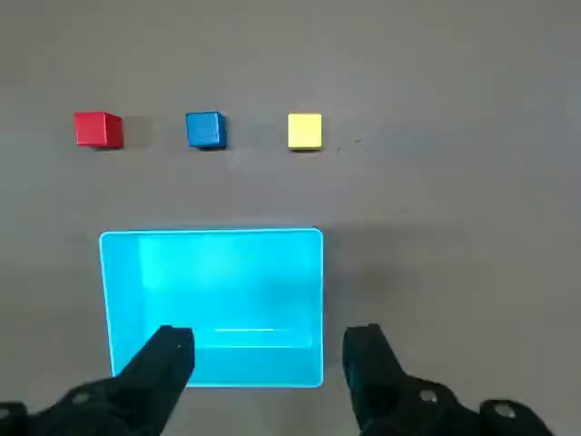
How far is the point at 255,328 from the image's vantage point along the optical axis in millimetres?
616

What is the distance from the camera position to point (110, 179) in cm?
58.5

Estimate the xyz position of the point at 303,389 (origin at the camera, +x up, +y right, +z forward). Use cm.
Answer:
(-30.3, 1.9, 63.3)

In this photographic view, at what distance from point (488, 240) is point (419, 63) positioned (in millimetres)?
310

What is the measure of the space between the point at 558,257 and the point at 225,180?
57.3 centimetres

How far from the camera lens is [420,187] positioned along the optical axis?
57.4cm

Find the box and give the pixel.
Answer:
[211, 233]

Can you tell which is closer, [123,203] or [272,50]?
[272,50]

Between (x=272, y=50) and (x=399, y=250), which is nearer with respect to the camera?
(x=272, y=50)

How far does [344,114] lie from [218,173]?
0.739 ft

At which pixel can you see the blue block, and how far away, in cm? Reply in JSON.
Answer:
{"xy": [206, 128], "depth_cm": 52.3}

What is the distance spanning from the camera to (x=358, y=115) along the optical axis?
1.839ft

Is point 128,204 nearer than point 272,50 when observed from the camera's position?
No

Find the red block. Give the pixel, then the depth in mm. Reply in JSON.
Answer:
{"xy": [97, 128], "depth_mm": 528}

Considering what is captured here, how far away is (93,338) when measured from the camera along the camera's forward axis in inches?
24.72

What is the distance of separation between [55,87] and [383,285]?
63.2 cm

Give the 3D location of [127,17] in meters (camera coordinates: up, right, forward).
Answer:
(0.321, -0.261, 0.547)

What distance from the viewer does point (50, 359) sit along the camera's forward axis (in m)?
0.637

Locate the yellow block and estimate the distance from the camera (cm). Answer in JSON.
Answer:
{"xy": [305, 132], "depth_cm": 52.1}

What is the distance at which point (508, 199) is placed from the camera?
0.573 m

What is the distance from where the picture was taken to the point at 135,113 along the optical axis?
1.866ft
